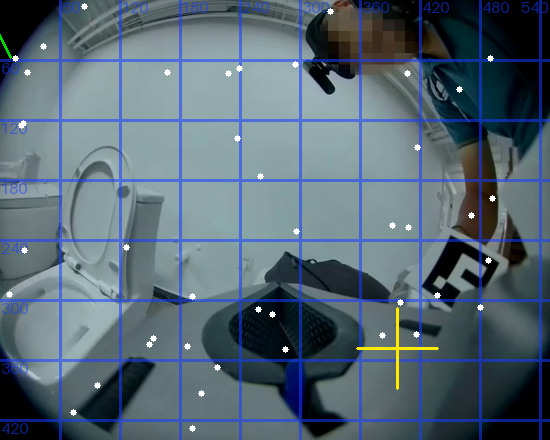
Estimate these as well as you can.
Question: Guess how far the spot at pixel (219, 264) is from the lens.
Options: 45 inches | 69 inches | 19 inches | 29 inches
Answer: 29 inches

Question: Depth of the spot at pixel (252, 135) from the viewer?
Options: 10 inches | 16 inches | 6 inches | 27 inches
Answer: 27 inches

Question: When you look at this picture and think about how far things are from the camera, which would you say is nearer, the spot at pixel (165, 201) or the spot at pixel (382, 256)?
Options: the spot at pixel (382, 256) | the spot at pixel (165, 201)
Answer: the spot at pixel (165, 201)

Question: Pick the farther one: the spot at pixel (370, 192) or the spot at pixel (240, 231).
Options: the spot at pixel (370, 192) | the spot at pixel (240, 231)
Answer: the spot at pixel (370, 192)

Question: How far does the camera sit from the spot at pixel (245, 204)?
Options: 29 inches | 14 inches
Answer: 29 inches

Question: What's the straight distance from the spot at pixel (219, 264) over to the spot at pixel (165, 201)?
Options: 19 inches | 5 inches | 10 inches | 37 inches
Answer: 19 inches

